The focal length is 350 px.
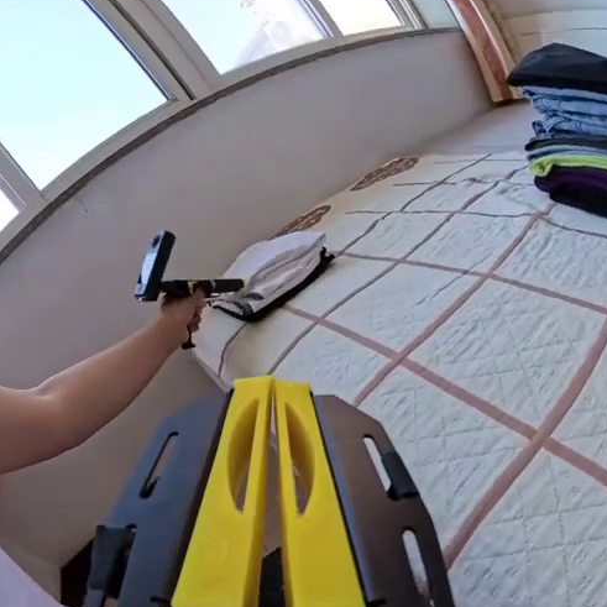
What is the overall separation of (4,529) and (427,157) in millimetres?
2082

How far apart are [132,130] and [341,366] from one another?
3.403ft

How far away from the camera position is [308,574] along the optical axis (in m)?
0.051

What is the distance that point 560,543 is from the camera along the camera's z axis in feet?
0.546

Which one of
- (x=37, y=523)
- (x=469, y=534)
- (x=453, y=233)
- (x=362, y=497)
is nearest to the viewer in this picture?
(x=362, y=497)

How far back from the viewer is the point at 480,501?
22.6 centimetres

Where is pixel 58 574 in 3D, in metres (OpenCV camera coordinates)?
(-1.077, 1.067, 0.919)

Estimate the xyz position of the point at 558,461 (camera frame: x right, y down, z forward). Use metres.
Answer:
(0.210, 0.106, 0.217)

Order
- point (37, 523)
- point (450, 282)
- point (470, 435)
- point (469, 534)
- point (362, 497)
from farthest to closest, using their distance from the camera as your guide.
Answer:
point (37, 523)
point (450, 282)
point (470, 435)
point (469, 534)
point (362, 497)

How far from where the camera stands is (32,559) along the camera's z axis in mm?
859

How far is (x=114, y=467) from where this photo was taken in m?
1.039

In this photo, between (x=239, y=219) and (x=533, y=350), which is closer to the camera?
(x=533, y=350)

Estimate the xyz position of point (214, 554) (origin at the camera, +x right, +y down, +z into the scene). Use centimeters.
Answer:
(-1.8, 4.8, 5.4)

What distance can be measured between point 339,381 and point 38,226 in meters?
1.002

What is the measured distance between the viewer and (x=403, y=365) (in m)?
0.394

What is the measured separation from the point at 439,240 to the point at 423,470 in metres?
0.450

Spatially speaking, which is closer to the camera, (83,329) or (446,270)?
(446,270)

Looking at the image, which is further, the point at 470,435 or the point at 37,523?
the point at 37,523

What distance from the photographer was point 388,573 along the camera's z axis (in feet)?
0.170

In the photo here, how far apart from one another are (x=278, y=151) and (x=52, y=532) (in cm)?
167.7

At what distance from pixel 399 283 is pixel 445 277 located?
0.240ft

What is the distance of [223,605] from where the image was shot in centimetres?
4.4

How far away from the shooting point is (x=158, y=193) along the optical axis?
104.3 cm
